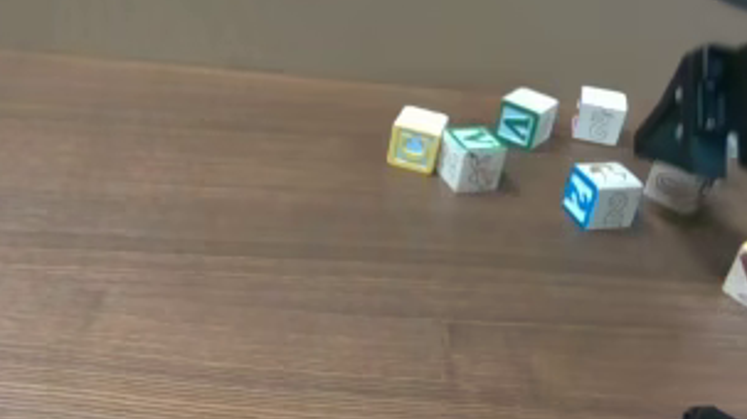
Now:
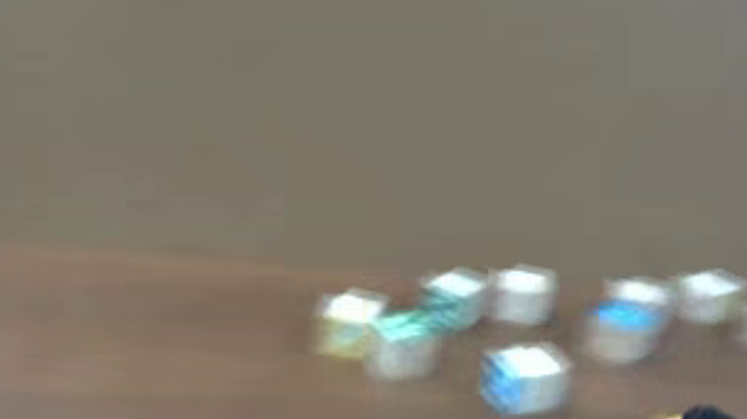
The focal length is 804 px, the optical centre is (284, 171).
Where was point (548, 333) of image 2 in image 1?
[623, 151]
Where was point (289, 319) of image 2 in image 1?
[351, 131]
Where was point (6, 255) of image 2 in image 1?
[58, 66]
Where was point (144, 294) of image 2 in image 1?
[200, 105]
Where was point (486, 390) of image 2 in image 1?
[560, 204]
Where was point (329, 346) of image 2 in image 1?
[395, 157]
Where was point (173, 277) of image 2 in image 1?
[231, 89]
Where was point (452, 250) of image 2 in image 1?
[524, 66]
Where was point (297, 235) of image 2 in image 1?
[359, 49]
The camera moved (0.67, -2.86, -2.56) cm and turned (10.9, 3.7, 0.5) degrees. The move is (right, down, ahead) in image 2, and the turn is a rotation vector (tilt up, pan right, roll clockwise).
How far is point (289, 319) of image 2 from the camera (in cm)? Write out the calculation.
Same point in image 1: (351, 131)
Lens distortion: small
Corrected for the turn = (351, 131) rotated by (-10.9, -3.7, -0.5) degrees = (299, 284)
Parallax in y = 284 - 319 = -35 px
Pixels from centre = 284 - 171 = 113 px
Depth = (focal length * move down - pixels from centre * move ahead) / parallax = (804 * (-2.86) - 113 * (-2.56)) / (-35) = (-2299.44 - (-289.28)) / (-35) = -2010.16 / (-35) = 57.4 cm
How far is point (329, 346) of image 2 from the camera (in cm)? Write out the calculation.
Same point in image 1: (395, 157)
Lens distortion: small
Corrected for the turn = (395, 157) rotated by (-10.9, -3.7, -0.5) degrees = (344, 310)
Parallax in y = 310 - 346 = -36 px
Pixels from centre = 310 - 171 = 139 px
Depth = (focal length * move down - pixels from centre * move ahead) / parallax = (804 * (-2.86) - 139 * (-2.56)) / (-36) = (-2299.44 - (-355.84)) / (-36) = -1943.6 / (-36) = 54.0 cm
